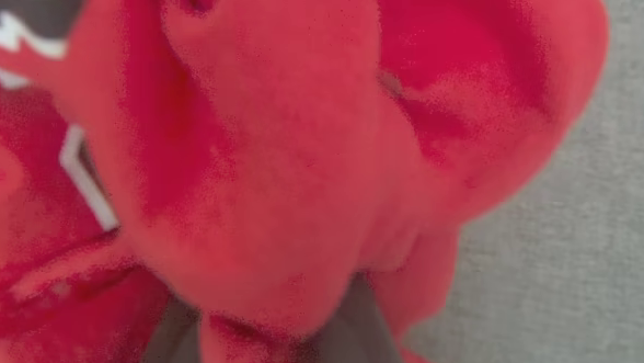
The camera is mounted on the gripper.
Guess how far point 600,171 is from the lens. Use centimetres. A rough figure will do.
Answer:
about 13 centimetres
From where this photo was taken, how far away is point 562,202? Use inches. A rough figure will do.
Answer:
about 5 inches
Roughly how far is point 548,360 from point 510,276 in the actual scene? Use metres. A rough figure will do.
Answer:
about 0.02 metres
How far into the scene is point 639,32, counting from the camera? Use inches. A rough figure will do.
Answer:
about 5 inches
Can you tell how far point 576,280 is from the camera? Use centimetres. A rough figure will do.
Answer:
about 12 centimetres
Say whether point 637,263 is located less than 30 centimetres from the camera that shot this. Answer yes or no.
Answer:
yes
